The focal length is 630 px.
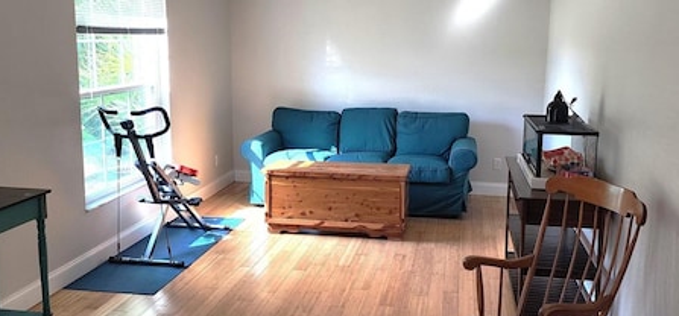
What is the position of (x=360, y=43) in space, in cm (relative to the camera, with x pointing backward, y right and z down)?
(-607, 21, -110)

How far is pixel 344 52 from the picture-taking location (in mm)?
6120

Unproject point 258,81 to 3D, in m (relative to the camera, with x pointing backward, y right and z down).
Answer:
(-6.36, -0.81, -0.77)

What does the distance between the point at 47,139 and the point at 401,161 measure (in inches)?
110

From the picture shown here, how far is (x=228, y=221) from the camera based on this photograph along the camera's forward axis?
520cm

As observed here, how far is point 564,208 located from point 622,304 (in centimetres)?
47

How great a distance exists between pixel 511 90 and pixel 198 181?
2954 millimetres

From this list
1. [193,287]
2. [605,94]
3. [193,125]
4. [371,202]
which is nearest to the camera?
[605,94]

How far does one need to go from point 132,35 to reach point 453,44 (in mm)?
2873

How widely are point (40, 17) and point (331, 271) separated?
2.29 metres

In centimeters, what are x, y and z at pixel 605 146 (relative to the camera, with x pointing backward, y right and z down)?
(-319, 135, -6)

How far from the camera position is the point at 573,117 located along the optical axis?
376cm

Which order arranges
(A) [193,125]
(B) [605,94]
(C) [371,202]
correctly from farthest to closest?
1. (A) [193,125]
2. (C) [371,202]
3. (B) [605,94]

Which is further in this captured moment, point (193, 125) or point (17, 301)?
point (193, 125)

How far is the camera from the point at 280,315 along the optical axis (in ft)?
11.4

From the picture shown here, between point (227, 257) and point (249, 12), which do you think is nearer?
point (227, 257)

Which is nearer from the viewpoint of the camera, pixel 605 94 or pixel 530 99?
pixel 605 94

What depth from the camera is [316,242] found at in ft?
15.4

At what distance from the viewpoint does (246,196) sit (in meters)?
5.96

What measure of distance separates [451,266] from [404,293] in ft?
1.89

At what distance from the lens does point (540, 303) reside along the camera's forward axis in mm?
3321

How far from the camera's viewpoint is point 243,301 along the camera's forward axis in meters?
3.64

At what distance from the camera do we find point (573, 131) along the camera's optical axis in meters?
3.16
